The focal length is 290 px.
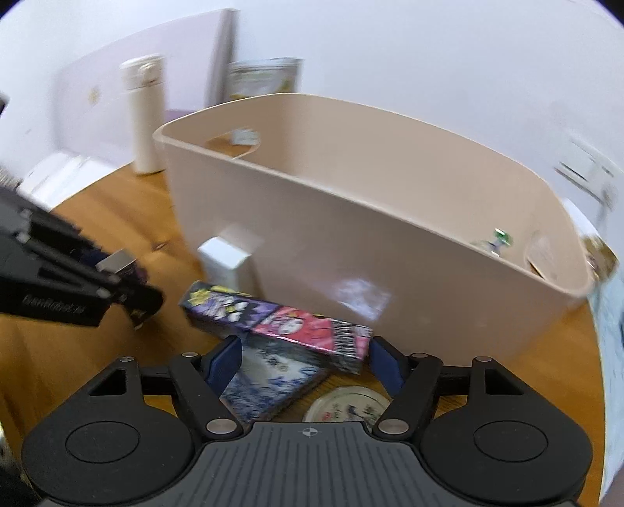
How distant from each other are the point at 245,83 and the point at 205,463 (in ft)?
1.614

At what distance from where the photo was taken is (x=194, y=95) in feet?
1.999

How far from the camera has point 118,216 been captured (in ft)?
0.974

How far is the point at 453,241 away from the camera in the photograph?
102mm

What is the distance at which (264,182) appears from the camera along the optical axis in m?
0.133

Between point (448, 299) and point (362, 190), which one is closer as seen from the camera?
point (448, 299)

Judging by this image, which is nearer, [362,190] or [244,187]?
[244,187]

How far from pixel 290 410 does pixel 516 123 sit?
0.602 metres

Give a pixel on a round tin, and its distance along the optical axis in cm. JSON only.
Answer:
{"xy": [343, 406], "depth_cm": 15.2}

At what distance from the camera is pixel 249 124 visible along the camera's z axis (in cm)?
26.9

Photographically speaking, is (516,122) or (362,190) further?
(516,122)

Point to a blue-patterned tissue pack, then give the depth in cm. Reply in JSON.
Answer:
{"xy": [269, 382], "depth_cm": 15.7}

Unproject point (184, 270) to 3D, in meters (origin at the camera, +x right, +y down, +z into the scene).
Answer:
(-0.113, -0.004, 0.242)

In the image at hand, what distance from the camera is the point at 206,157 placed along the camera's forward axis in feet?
0.475

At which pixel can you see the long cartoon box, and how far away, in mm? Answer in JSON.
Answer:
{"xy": [281, 320], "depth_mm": 161}

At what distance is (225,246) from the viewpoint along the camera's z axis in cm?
17.9

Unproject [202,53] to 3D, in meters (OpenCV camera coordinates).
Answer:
(-0.277, -0.563, 0.545)

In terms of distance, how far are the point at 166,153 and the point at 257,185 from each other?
8.5cm

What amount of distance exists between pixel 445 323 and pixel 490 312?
0.98 inches

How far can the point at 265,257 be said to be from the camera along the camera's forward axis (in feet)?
0.558
